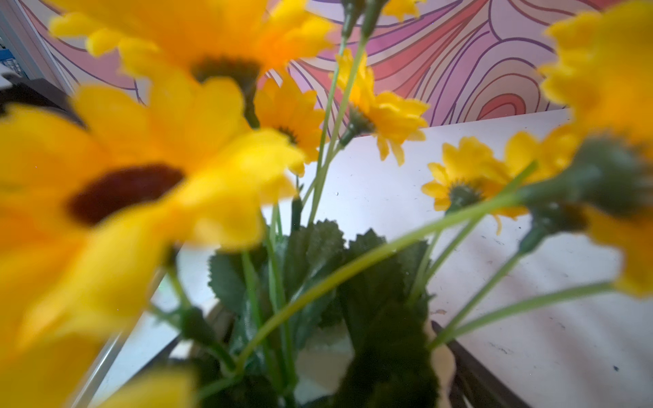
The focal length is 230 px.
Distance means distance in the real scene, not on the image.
**Question:** Between point <457, 49> and point <422, 93>, what's the distance? Roughly is fine.
**Answer:** ~83mm.

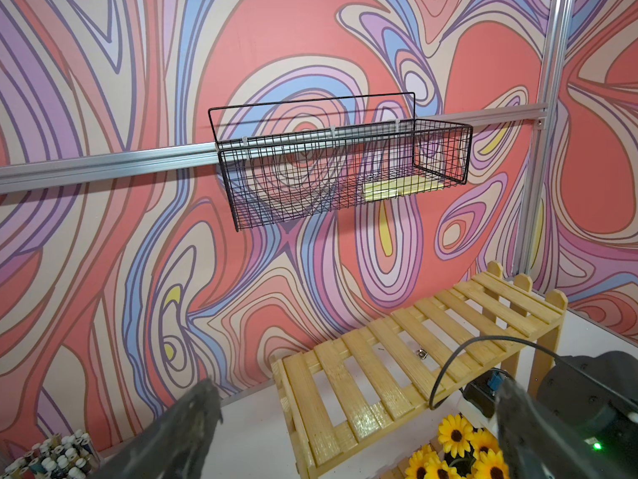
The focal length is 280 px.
**Question:** Between point <346, 187> and point <297, 42>, what's the distance? Roughly is fine.
**Answer:** ~251mm.

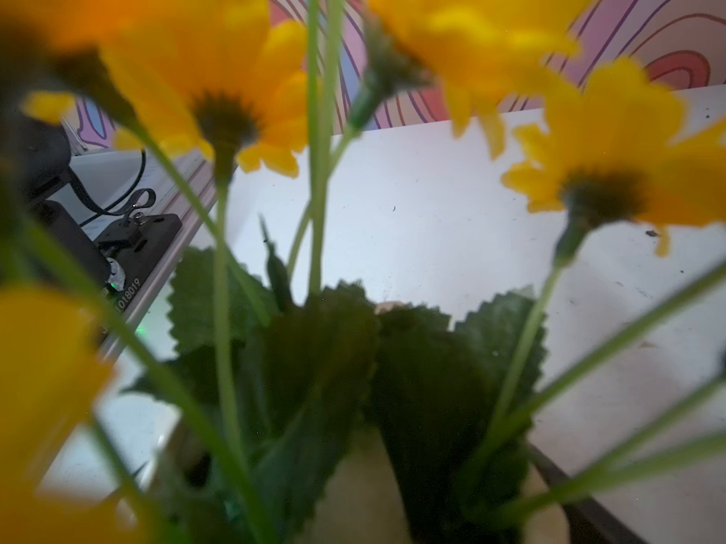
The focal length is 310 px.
**Question:** Between point <602, 392> and point <573, 409>, what's the distance? Roughly is fine.
**Answer:** ~17mm.

